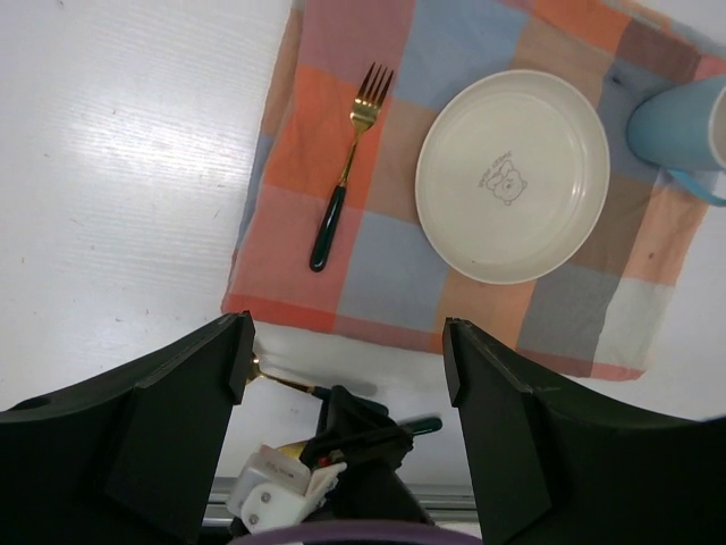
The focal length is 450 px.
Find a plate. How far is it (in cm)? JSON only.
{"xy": [513, 170], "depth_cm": 43.6}
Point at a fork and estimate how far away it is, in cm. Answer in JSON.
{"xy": [371, 93], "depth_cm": 38.7}
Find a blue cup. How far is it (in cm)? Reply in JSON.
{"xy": [676, 130], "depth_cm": 39.1}
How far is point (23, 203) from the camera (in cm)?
36.6
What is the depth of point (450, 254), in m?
0.438
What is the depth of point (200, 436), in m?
0.113
